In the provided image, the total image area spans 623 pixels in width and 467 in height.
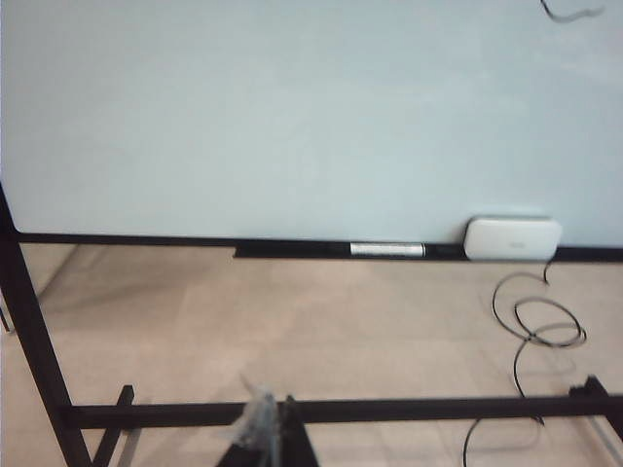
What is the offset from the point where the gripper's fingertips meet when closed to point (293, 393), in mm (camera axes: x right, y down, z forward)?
(-66, 411, 1153)

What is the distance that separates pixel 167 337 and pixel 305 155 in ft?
3.52

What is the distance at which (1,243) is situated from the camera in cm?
59.8

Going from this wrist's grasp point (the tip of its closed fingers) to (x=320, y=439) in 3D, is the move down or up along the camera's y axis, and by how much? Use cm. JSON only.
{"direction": "down", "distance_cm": 48.2}

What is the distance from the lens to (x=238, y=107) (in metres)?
0.54

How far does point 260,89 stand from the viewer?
52.4 cm

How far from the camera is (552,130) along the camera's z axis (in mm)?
568

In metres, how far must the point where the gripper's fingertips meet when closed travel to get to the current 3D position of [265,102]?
0.48

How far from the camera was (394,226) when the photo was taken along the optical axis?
2.063 ft

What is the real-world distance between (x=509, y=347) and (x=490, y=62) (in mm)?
1154

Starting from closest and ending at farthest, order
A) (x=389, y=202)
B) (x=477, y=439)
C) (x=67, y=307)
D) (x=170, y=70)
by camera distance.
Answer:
(x=170, y=70) < (x=389, y=202) < (x=477, y=439) < (x=67, y=307)

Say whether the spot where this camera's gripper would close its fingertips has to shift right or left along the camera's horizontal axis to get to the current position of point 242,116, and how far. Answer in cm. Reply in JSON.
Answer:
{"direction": "left", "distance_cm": 8.5}

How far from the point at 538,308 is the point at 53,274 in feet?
5.98

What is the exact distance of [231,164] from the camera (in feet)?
1.87

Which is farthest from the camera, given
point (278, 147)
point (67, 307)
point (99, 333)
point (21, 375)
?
point (67, 307)

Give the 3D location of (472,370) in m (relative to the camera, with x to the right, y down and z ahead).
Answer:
(0.464, 0.413, 1.350)

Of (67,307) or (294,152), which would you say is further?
(67,307)

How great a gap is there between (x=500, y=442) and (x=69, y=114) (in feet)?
3.89

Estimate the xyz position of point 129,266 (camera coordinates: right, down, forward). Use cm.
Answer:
(-75.8, 12.6, 176.9)

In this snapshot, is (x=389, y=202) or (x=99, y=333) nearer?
(x=389, y=202)

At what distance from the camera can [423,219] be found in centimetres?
62.5

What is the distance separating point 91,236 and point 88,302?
1105mm

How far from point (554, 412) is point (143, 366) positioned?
107.9 centimetres

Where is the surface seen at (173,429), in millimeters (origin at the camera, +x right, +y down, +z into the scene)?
(-375, 500, 1138)

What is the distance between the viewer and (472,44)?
51.1cm

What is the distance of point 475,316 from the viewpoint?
61.68 inches

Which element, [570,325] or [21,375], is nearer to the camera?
[21,375]
